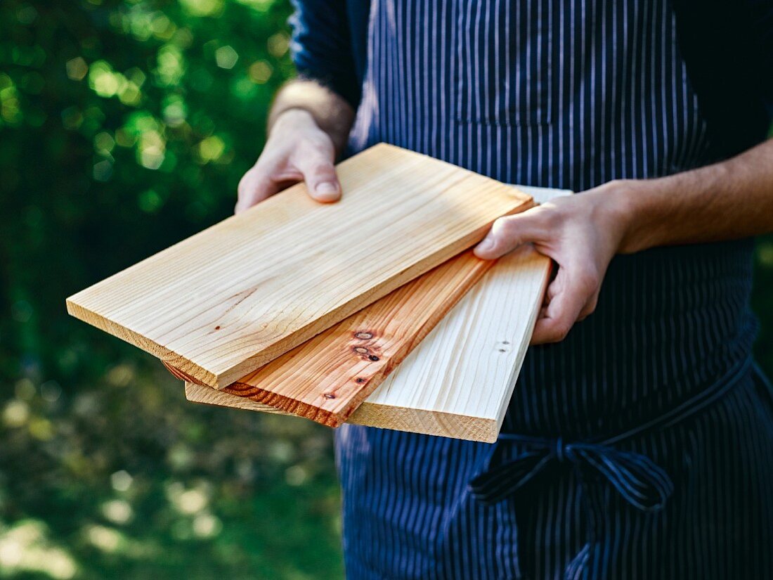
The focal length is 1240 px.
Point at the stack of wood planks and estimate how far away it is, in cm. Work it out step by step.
Position in the image: (346, 302)
Edge pixels: (75, 314), (542, 291)
Size in pixels = √((542 - 75)² + (314 - 291)²) = 468 px
Real size ≈ 33.0 cm
Distance from the camera = focal length · real size / size in pixels = 1240 · 33.0 / 468 = 87.4 cm
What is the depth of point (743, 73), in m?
1.007
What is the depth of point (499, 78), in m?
1.012
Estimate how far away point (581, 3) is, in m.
0.980
